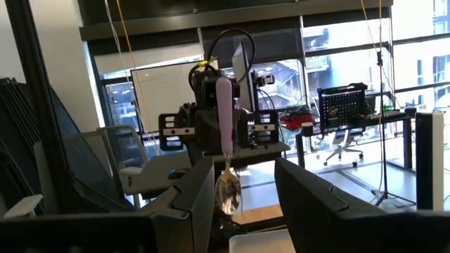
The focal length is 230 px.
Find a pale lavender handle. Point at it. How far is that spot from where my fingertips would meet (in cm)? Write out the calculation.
Where the fingertips would meet: at (251, 164), depth: about 10.9 cm
Pale lavender handle: at (223, 88), depth: about 26.4 cm
Ahead = object depth - fingertip depth = 26.4 - 10.9 = 15.5 cm
Right of the fingertips: about -1.7 cm
Down from the fingertips: about -6.2 cm
Straight-line distance = sqrt(ahead^2 + right^2 + down^2) = sqrt(15.5^2 + (-1.7)^2 + (-6.2)^2) = 16.8 cm
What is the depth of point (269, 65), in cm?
358.7
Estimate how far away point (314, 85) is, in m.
3.651
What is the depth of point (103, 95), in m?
3.434
